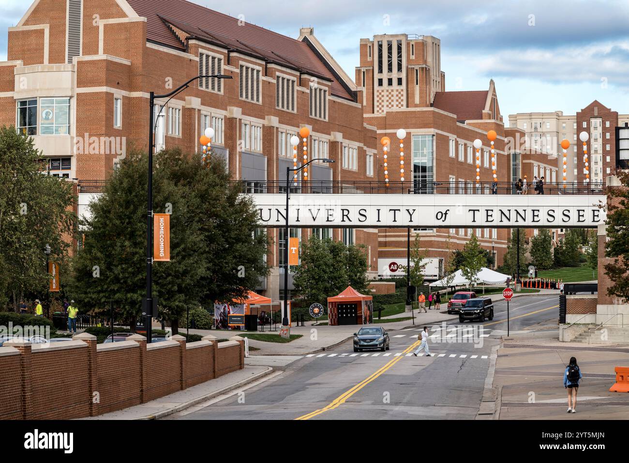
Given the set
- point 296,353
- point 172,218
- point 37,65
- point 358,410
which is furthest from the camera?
point 37,65

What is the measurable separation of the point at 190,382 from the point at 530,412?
12.0 metres

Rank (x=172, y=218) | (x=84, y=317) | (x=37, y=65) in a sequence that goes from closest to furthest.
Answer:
(x=172, y=218) → (x=84, y=317) → (x=37, y=65)

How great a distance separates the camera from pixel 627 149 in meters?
39.8

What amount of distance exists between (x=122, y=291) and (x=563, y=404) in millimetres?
19043

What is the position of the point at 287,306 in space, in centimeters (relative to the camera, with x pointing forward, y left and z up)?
(5688, 159, -443)

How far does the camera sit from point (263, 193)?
175ft

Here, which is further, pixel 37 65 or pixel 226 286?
pixel 37 65

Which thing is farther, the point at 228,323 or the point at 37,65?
the point at 37,65

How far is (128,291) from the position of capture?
1522 inches

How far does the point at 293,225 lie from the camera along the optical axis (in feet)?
174

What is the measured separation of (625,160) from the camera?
39.8 metres

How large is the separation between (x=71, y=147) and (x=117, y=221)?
31.7 meters

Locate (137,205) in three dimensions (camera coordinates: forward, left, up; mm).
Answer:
(38562, 7099, 1027)

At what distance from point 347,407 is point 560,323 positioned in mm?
36737

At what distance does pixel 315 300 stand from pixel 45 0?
30924 mm

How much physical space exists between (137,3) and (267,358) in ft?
143

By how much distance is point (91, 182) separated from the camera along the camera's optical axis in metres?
66.2

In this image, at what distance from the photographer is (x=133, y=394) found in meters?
26.8

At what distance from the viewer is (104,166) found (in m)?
67.0

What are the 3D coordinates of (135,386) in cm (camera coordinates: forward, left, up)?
(2702, 501, -434)

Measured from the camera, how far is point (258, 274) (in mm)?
45781

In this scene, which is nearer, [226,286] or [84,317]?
[226,286]
